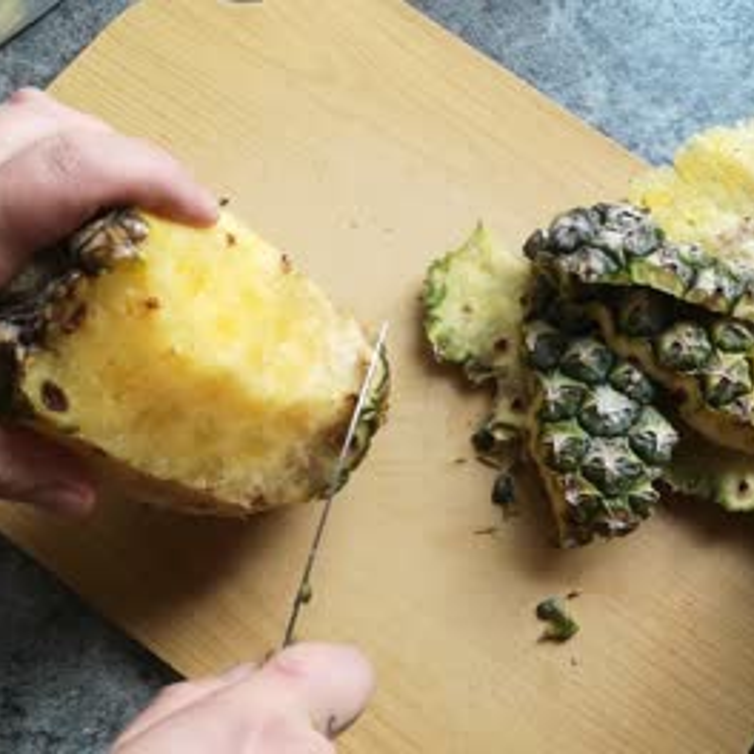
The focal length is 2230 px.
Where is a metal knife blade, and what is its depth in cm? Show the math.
Position in the image: (329, 504)
Opposite edges: (284, 646), (386, 324)
Apparent size = √((386 − 284)² + (646 − 324)²) = 338 px
Physical size ≈ 12.3 cm
Distance = focal length × physical size / apparent size = 2230 × 12.3 / 338 = 81.2 cm
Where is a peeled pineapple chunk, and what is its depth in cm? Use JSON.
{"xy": [181, 364], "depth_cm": 73.2}
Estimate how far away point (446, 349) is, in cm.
83.9
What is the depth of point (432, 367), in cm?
85.0
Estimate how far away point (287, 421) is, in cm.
75.8
